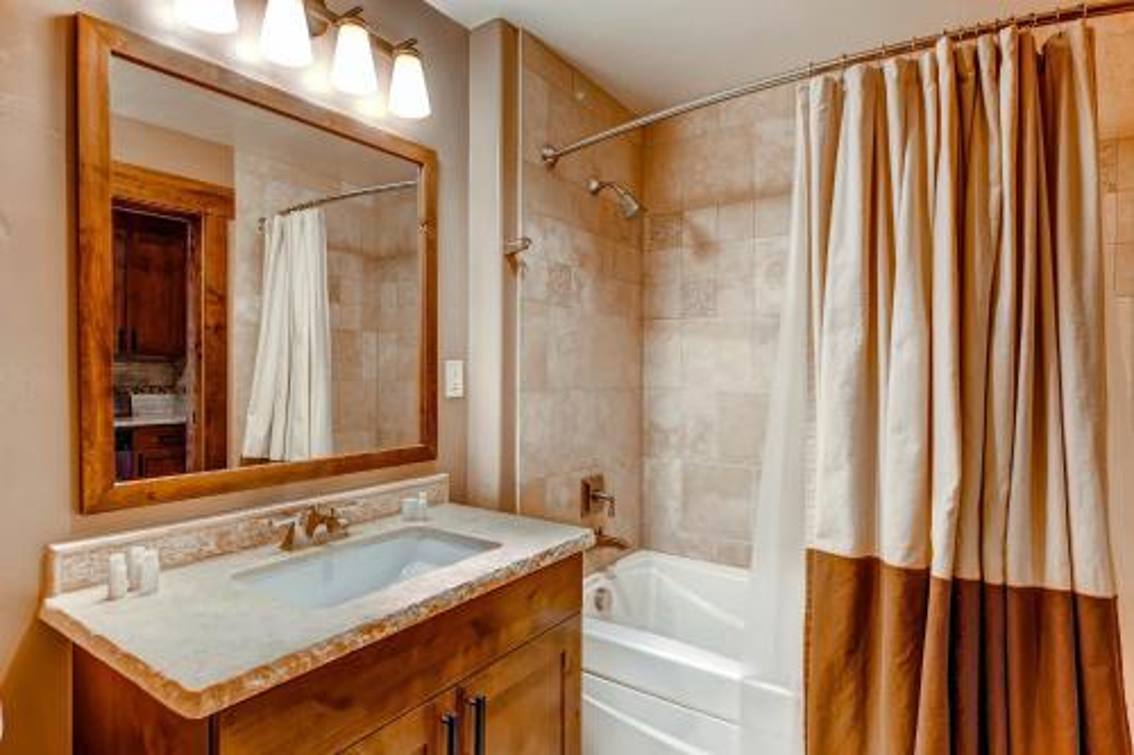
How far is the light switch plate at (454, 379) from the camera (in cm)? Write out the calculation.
Edges: (453, 359), (454, 399)
Actual span ≈ 12.5 cm
Apparent span = √((454 − 453)² + (399 − 359)²) = 40 px
Focal length ≈ 600 px
Distance = focal length × actual span ÷ apparent span = 600 × 12.5 ÷ 40 = 187.5 cm
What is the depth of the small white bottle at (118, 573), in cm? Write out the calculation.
Edges: (118, 552), (118, 599)
Actual span ≈ 8.2 cm
Apparent span = 599 − 552 = 47 px
Distance = focal length × actual span ÷ apparent span = 600 × 8.2 ÷ 47 = 104.7 cm
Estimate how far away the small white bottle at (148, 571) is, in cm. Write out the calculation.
Edges: (151, 547), (148, 594)
Actual span ≈ 8.3 cm
Apparent span = √((151 − 148)² + (594 − 547)²) = 47 px
Distance = focal length × actual span ÷ apparent span = 600 × 8.3 ÷ 47 = 106.0 cm
